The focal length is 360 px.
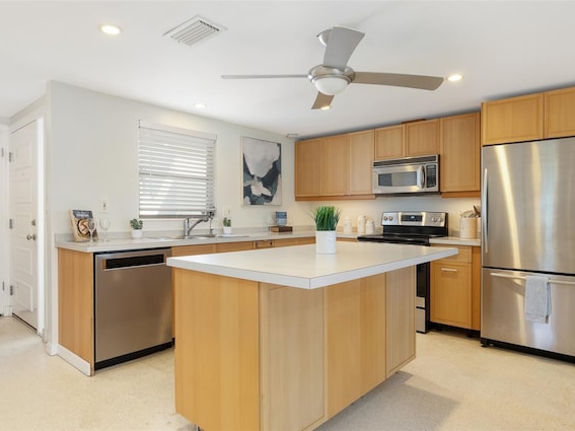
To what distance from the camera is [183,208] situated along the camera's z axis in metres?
4.03

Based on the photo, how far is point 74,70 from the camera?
2790 mm

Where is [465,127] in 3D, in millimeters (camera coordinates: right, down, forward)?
(1865, -922, 3820)

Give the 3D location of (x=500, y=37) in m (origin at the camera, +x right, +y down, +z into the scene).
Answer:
(1.32, -1.11, 2.27)

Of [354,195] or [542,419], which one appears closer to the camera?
[542,419]

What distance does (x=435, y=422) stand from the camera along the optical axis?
2.10 meters

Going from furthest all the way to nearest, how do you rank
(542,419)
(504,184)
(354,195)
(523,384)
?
(354,195) > (504,184) > (523,384) > (542,419)

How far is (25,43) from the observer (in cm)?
235

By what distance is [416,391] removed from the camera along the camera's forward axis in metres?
2.46

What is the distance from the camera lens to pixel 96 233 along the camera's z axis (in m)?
3.15

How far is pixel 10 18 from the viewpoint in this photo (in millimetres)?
2056

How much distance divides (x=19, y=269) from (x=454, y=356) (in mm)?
4463

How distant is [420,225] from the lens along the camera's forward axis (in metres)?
4.32

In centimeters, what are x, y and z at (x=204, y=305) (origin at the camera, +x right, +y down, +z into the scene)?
(-42, 45, 183)

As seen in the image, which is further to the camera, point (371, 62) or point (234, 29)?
point (371, 62)

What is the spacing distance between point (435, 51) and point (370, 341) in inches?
77.1

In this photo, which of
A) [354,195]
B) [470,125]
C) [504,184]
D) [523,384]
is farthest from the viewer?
[354,195]

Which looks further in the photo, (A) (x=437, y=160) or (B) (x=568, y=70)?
(A) (x=437, y=160)

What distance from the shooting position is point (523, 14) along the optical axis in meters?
2.02

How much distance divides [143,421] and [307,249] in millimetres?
1395

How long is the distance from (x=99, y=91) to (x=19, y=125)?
130cm

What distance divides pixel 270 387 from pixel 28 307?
11.1 ft

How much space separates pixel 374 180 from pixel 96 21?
329cm
